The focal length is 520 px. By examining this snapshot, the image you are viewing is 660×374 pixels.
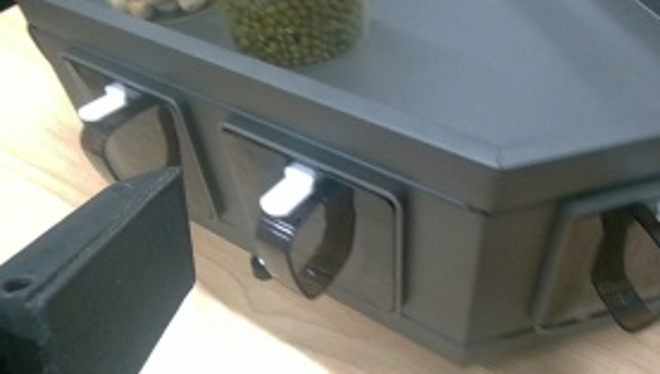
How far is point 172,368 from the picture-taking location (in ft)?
0.875

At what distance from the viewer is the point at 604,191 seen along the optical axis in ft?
0.507

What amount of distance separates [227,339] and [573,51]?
213 mm

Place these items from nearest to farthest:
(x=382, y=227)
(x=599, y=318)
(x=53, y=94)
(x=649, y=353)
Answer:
(x=382, y=227) → (x=599, y=318) → (x=649, y=353) → (x=53, y=94)

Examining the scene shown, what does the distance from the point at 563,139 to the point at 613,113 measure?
0.054 meters

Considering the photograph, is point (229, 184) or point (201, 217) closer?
point (229, 184)

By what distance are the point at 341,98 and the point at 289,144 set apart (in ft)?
0.103

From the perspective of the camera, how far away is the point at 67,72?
274 mm

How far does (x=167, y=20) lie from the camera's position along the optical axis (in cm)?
25.5

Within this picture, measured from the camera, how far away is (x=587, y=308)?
0.207 metres

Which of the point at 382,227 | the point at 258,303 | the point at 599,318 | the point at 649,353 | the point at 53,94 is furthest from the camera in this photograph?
the point at 53,94

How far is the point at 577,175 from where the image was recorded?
146 millimetres

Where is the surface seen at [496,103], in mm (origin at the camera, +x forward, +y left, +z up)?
(188, -63, 31)

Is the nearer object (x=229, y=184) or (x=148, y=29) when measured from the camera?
(x=148, y=29)

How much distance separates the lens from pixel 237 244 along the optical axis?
0.938 ft

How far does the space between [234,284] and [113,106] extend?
4.46 inches

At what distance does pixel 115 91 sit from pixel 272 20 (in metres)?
0.085

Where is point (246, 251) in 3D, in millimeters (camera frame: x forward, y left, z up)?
(286, 43, -34)

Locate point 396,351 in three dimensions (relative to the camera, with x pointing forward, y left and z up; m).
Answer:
(0.254, -0.033, -0.079)

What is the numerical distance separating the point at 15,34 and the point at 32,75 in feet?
0.274

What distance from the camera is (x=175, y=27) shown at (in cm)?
25.1

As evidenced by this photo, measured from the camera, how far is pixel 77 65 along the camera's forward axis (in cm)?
25.3

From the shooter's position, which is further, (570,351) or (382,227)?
(570,351)
